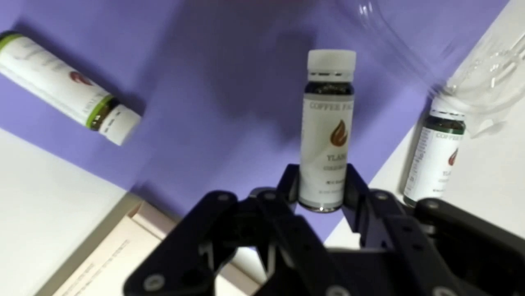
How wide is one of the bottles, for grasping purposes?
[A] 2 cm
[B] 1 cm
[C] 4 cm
[A] 2 cm
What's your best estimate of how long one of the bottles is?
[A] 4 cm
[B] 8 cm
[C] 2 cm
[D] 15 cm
[B] 8 cm
